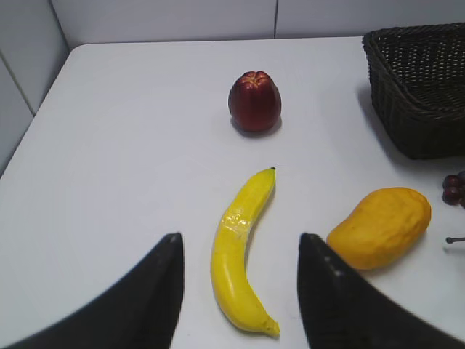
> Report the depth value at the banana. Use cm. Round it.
It's roughly 35 cm from the lens.
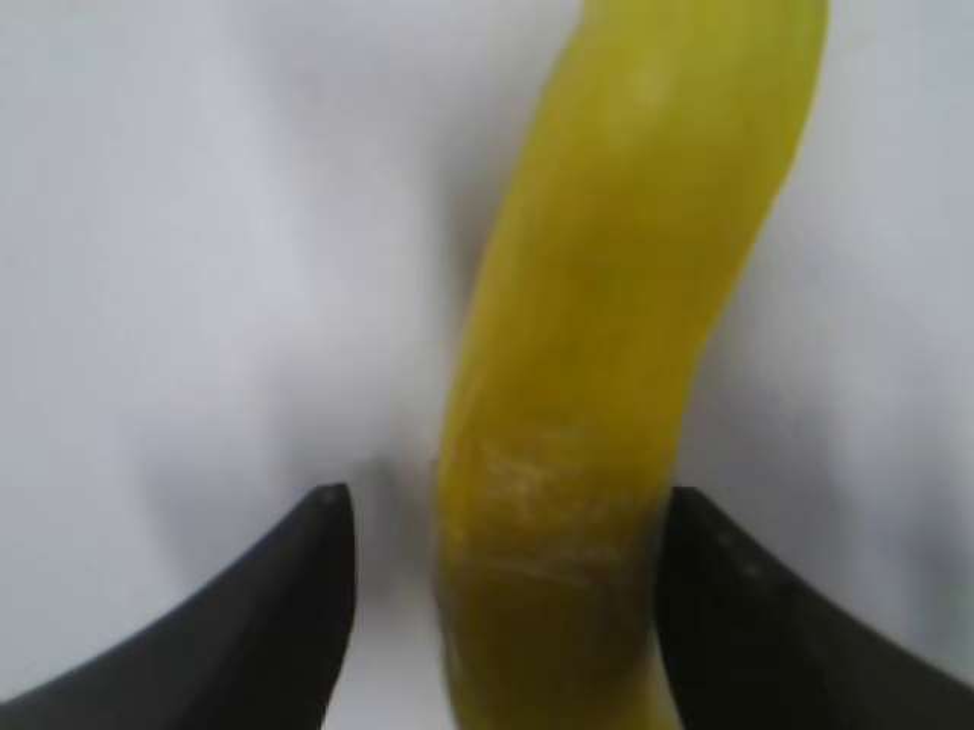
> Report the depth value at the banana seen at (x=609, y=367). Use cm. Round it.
It's roughly 11 cm from the lens.
